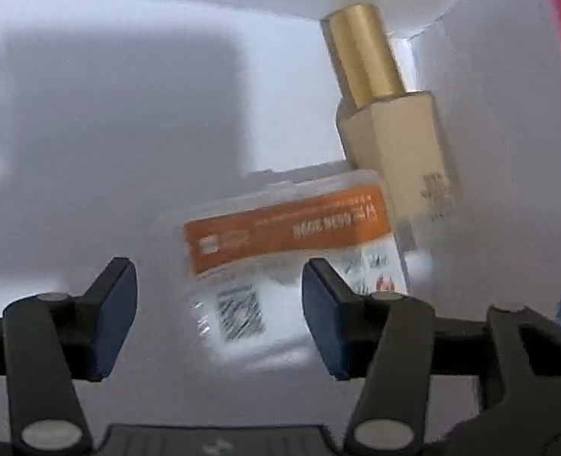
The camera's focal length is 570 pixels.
Seen from the camera, pixel (420,44) lies at a depth of 263 mm.
Of pixel (559,198) and pixel (403,69), the one with the larger depth is pixel (403,69).
Taking depth into account, pixel (403,69) and pixel (403,20) are 25 mm apart.
distance from pixel (354,36) to pixel (420,44) is roughly 48 mm
The distance from the camera to pixel (354,36) is 234 mm.
